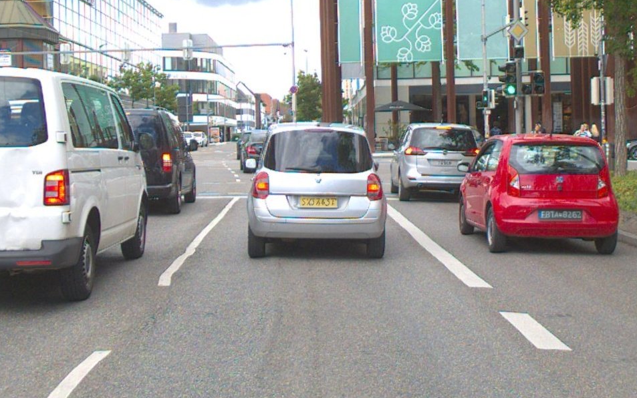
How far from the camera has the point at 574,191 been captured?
43.3 ft

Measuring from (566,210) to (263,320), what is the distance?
18.8 ft

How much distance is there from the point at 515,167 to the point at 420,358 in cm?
642

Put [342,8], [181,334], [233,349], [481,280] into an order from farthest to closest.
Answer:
[342,8] > [481,280] > [181,334] > [233,349]

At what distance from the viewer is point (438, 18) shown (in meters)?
57.7

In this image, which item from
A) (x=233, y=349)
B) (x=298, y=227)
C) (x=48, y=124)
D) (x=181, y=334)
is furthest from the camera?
(x=298, y=227)

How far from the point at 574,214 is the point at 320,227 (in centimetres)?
326

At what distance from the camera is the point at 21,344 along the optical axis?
26.3 feet

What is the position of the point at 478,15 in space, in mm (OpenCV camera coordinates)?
(8690, -9479, 57735)

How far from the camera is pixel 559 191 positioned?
1320 cm

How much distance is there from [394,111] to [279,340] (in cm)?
6567

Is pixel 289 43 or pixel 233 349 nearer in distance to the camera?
pixel 233 349

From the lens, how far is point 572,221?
43.1 feet

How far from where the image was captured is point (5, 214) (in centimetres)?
886

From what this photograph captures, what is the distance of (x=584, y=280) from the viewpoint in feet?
36.4

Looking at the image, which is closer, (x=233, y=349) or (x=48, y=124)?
(x=233, y=349)

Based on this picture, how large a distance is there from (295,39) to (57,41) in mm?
18379

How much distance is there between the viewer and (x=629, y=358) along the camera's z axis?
23.9 ft

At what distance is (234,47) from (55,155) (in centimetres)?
4972

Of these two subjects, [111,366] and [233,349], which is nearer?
[111,366]

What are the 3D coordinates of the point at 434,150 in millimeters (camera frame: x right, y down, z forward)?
(2504, -991, 23142)

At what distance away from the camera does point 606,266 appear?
12390 millimetres

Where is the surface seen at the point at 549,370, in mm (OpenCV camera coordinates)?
(1461, 1037, 6878)
